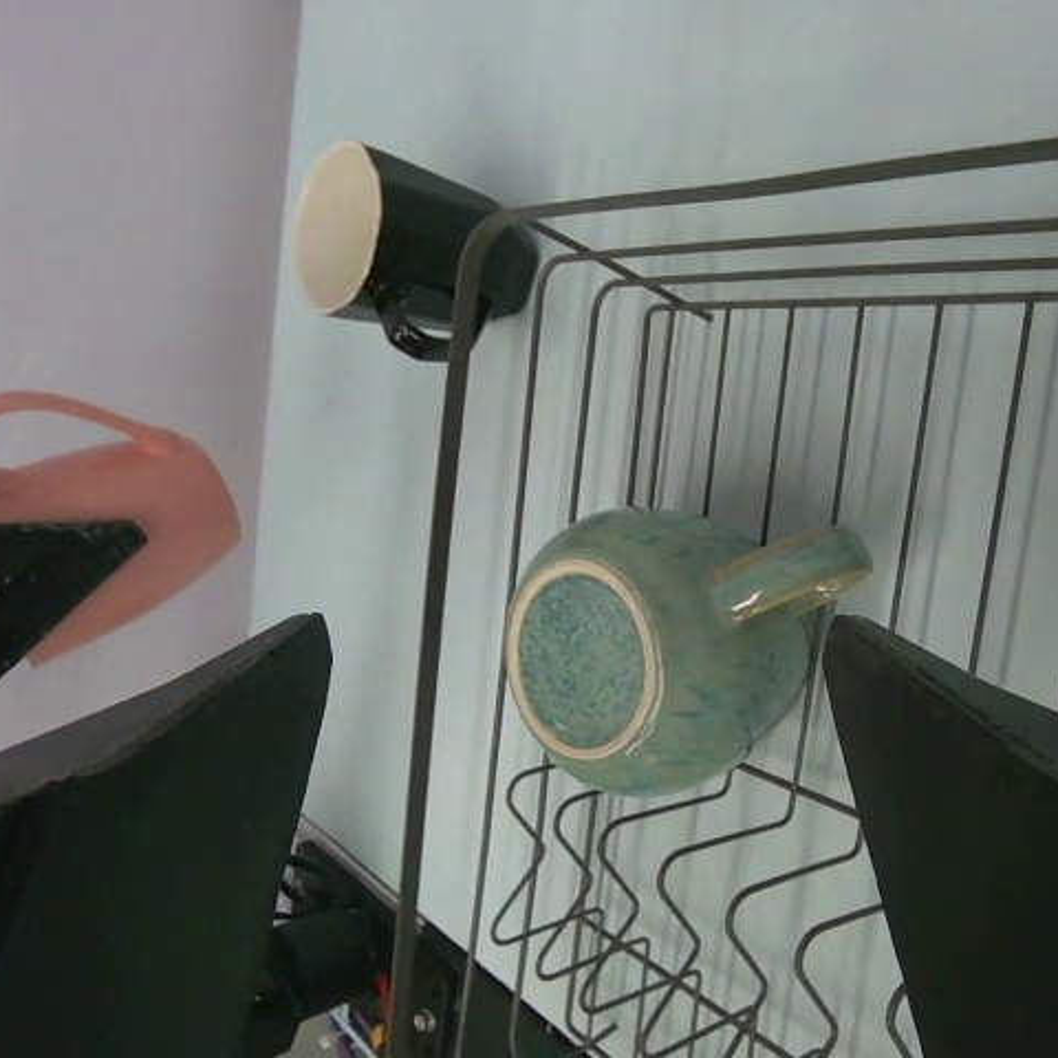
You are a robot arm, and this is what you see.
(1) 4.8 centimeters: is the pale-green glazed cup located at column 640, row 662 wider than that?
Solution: Yes
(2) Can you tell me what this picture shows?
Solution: Two dark gripper fingers frame a view of a dark wire rack with a glazed green mug in it, with a dark mug that is pale inside and a pinkish-orange object with a handle nearby.
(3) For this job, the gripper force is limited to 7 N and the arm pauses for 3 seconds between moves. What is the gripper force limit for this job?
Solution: The gripper force limit is 7 N.
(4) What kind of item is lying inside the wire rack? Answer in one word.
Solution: Mug
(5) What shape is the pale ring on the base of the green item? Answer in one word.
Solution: Round
